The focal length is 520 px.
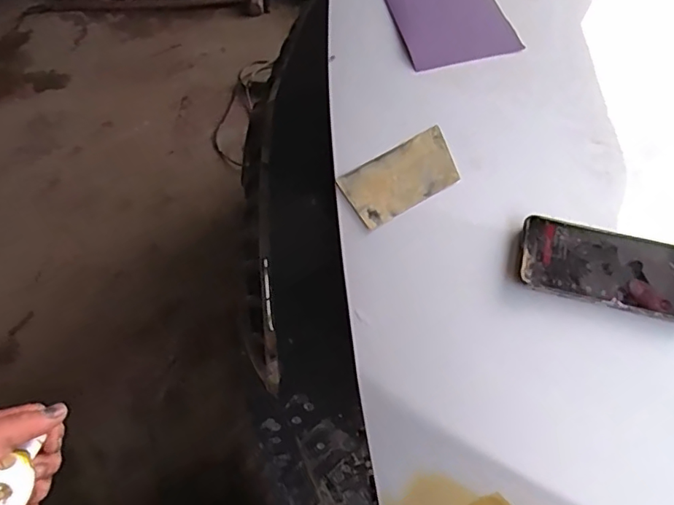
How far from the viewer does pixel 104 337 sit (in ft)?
5.320

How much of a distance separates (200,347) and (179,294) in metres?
0.185

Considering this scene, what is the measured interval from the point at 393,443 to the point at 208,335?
1.198 m

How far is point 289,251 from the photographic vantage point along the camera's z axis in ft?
2.518

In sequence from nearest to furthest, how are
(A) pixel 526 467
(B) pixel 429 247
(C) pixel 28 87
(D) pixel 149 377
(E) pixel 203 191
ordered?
(A) pixel 526 467 < (B) pixel 429 247 < (D) pixel 149 377 < (E) pixel 203 191 < (C) pixel 28 87

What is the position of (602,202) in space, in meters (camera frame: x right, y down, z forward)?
(0.272, -0.052, 0.529)

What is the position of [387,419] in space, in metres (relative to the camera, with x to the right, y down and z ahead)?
(0.048, 0.158, 0.502)

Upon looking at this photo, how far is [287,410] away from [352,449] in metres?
0.108

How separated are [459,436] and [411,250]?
0.179 m

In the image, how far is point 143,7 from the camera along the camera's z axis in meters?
2.344

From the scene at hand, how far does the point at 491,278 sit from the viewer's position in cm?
50.3

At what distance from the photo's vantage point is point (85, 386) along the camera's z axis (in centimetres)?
156.8

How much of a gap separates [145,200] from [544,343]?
5.395ft

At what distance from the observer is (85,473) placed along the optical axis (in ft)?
4.691

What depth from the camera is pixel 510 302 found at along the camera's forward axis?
1.622 ft

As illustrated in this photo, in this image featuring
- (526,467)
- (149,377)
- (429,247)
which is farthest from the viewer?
(149,377)

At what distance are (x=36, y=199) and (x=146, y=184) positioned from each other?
0.384 metres

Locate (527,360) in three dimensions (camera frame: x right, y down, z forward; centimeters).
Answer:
(17.6, 9.9, 48.3)

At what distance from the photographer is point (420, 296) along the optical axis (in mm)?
511

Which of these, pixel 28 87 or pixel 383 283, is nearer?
pixel 383 283

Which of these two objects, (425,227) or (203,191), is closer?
(425,227)

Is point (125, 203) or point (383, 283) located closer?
point (383, 283)

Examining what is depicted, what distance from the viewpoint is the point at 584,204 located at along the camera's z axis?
528 millimetres
